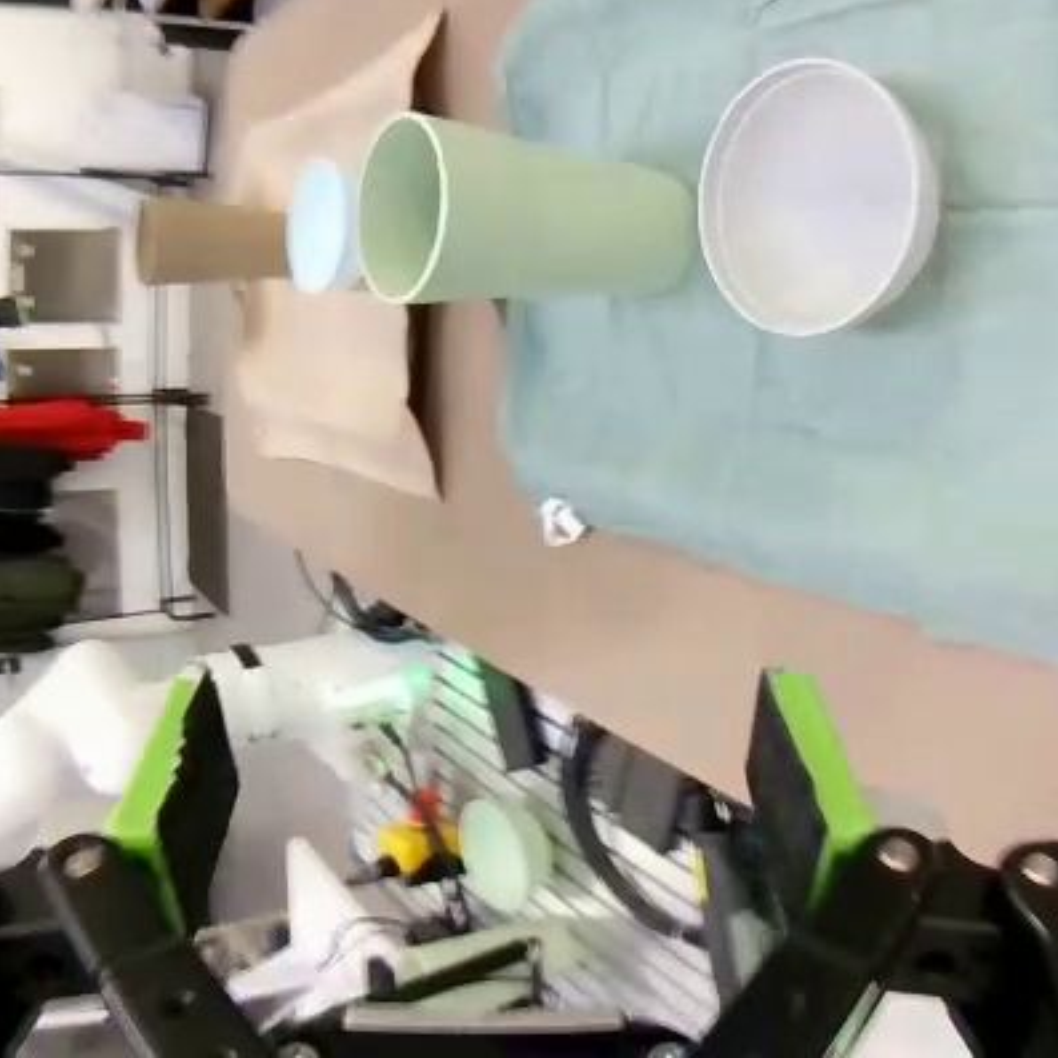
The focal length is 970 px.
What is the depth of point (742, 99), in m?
0.389
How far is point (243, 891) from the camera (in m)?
4.542
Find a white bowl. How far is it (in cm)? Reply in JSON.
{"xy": [816, 177], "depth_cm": 40.1}
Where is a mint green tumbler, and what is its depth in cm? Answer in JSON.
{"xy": [473, 211], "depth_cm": 39.7}
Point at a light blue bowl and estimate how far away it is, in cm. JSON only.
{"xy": [323, 259], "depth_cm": 76.8}
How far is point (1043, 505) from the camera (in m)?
0.329
